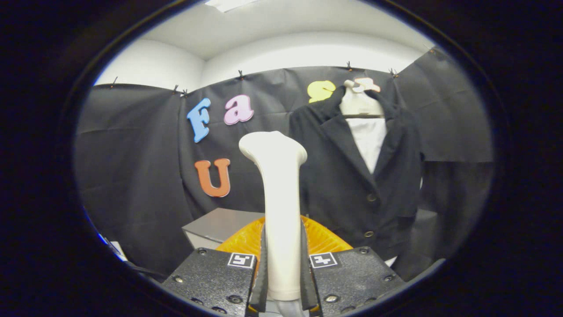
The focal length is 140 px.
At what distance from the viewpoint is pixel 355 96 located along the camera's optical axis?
341mm

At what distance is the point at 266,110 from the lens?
2.600 feet

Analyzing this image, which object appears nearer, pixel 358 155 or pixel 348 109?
pixel 358 155

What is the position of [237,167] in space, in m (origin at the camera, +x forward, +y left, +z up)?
(0.842, 0.295, -0.053)

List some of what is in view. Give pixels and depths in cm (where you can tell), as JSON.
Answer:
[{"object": "garment steamer", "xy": [278, 193]}, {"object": "black booth wall", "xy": [131, 167]}, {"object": "pale mannequin form", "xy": [362, 103], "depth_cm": 33.4}]

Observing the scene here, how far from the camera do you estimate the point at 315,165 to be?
312 mm

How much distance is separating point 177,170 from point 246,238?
3.562 feet

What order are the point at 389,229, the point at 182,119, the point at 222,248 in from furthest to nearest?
the point at 182,119 > the point at 389,229 > the point at 222,248

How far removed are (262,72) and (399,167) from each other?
3.230 ft

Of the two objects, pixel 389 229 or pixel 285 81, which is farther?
pixel 285 81

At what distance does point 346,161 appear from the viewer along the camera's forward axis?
0.977ft

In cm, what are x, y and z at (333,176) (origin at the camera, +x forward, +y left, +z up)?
(29.9, -10.5, -4.1)

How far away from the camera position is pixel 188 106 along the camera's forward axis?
0.857m

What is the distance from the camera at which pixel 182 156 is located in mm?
849

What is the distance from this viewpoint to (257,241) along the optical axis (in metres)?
0.086

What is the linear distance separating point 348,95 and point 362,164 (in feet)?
0.785

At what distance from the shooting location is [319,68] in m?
0.752

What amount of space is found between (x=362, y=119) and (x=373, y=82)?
793mm
